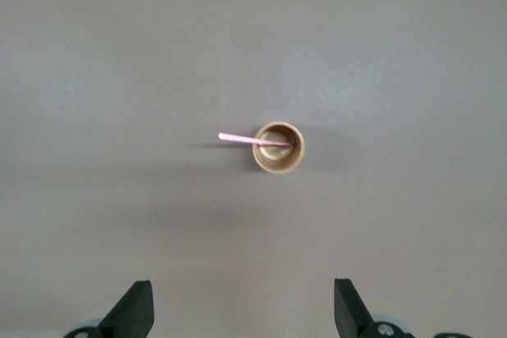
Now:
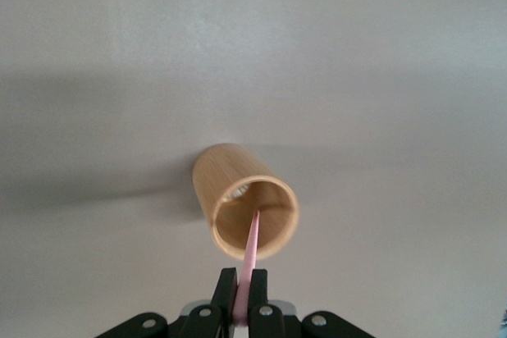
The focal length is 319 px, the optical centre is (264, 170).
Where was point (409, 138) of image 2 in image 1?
[419, 128]
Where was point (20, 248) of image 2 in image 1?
[164, 173]
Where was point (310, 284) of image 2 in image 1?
[339, 238]
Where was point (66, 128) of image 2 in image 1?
[194, 108]
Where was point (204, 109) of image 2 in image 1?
[266, 101]
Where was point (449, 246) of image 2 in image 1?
[477, 233]
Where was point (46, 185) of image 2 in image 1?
[181, 138]
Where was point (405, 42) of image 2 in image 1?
[406, 58]
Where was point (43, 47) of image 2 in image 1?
[189, 68]
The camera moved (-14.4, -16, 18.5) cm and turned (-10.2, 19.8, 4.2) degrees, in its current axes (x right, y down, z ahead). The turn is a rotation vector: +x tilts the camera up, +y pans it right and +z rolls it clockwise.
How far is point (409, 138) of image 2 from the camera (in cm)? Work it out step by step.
In image 1: (419, 128)
Lens distortion: small
Without the rotation = (419, 128) rotated by (10.2, -19.8, -4.2) degrees = (296, 68)
Disparity in x = 296 - 409 = -113 px
Pixels from centre = 296 - 264 = 32 px
Depth = (focal length * move right - pixels from centre * move ahead) / disparity = (319 * (-14.4) - 32 * 18.5) / (-113) = (-4593.6 - 592) / (-113) = -5185.6 / (-113) = 45.9 cm
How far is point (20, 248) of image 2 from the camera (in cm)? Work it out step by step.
In image 1: (164, 173)
Lens distortion: small
Without the rotation = (164, 173) rotated by (10.2, -19.8, -4.2) degrees = (17, 124)
Disparity in y = 124 - 248 = -124 px
Pixels from centre = 124 - 170 = -46 px
Depth = (focal length * move down - pixels from centre * move ahead) / disparity = (319 * (-16) - (-46) * 18.5) / (-124) = (-5104 - (-851)) / (-124) = -4253 / (-124) = 34.3 cm
